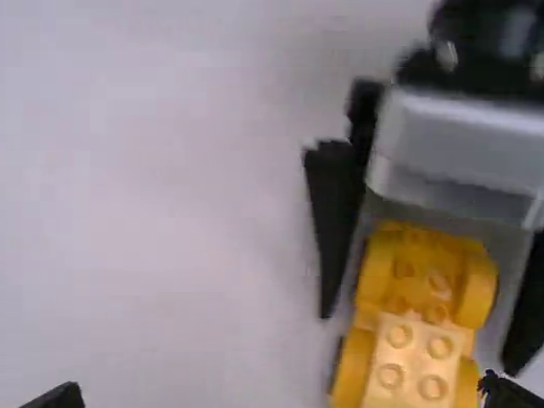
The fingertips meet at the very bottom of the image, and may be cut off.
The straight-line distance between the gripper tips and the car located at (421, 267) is 12 cm.
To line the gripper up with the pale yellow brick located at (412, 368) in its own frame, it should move 5 cm right and 4 cm down.
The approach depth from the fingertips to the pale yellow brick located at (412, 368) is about 5 cm.
